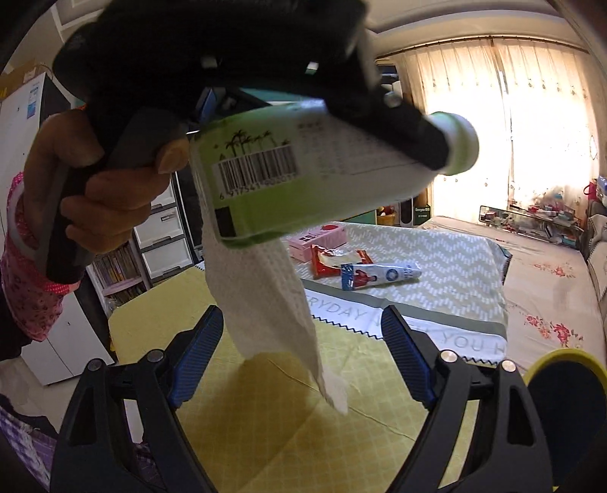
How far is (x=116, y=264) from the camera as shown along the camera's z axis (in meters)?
1.199

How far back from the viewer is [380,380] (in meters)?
0.189

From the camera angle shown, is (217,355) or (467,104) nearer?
(217,355)

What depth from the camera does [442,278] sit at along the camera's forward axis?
0.322 metres

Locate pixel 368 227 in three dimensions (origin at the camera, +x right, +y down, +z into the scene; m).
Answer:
(0.152, -0.048, 0.515)

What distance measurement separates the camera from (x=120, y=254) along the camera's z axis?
3.926ft

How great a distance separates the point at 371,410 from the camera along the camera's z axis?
161 millimetres

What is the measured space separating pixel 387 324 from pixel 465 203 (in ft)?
9.386

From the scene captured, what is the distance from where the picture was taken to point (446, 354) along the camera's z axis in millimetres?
70

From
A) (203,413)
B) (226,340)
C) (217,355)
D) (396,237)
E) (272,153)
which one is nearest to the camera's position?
(272,153)

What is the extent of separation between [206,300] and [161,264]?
1.158 m

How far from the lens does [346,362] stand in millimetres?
219

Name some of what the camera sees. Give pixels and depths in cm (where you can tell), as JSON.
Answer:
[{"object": "white paper towel", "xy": [266, 296]}, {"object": "bottle", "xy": [311, 167], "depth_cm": 7.2}]

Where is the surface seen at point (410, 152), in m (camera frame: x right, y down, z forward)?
(0.040, -0.035, 0.074)

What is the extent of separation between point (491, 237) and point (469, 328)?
6.558 feet

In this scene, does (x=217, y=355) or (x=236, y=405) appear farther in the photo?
(x=217, y=355)

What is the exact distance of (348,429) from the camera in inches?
5.85

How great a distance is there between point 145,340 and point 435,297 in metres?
0.431
